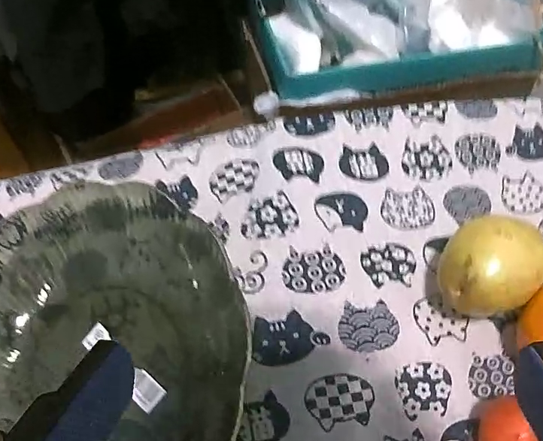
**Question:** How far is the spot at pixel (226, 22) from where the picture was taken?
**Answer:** 569 millimetres

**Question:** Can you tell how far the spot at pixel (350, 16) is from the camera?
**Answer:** 488 millimetres

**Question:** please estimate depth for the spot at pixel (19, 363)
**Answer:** 305 millimetres

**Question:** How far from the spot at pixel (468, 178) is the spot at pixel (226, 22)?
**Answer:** 390 millimetres

